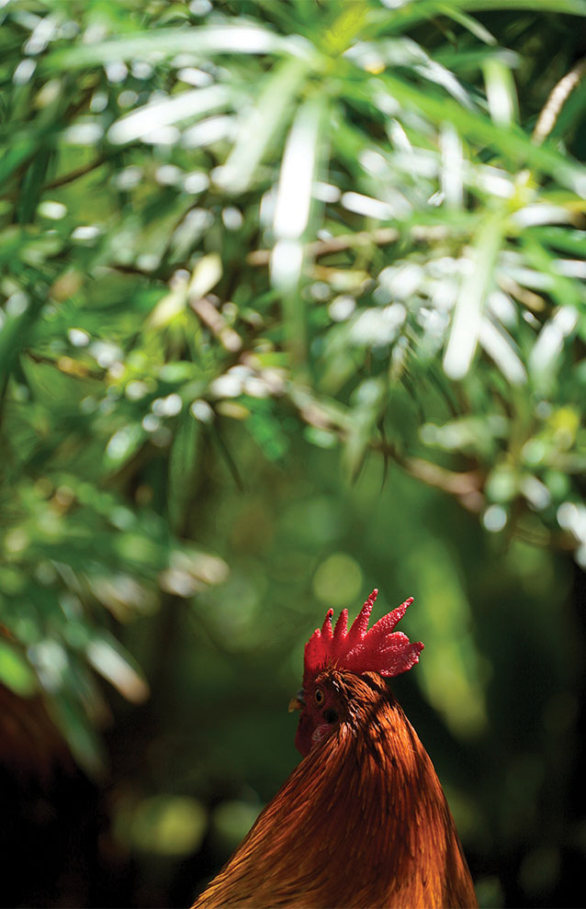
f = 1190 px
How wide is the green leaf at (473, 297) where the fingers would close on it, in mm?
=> 20 mm
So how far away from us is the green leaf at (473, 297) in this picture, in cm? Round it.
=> 90 cm
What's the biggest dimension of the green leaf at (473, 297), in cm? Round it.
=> 13 cm
